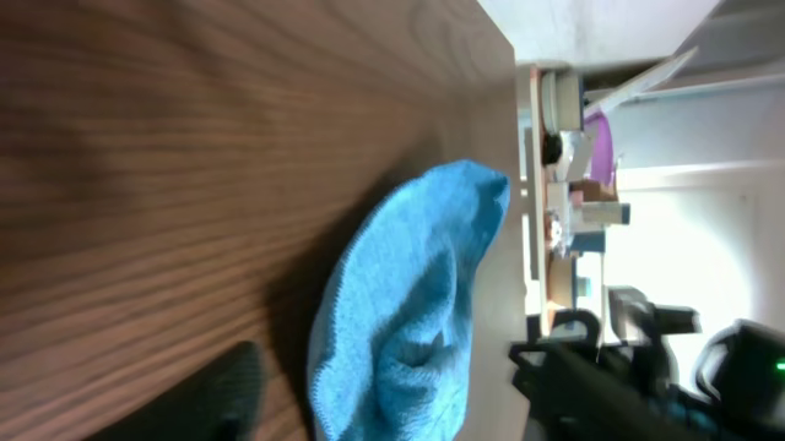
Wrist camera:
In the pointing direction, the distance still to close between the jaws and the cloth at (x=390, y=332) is 13.9 centimeters.
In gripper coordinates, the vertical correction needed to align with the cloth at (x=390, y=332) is 11.5 centimeters down.
